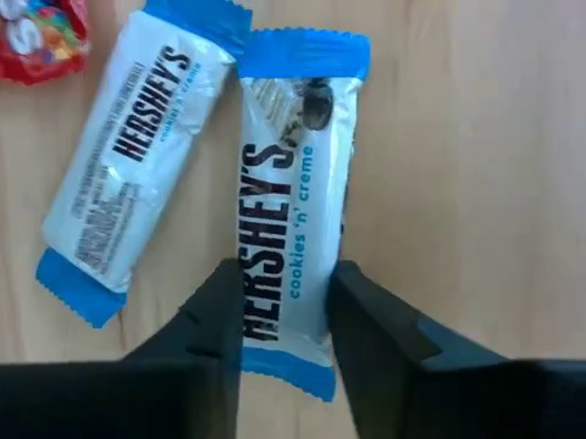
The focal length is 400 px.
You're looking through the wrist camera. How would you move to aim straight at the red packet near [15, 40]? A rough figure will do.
left by 0.08 meters / up by 0.06 meters
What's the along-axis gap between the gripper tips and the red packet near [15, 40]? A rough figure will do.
approx. 0.02 meters
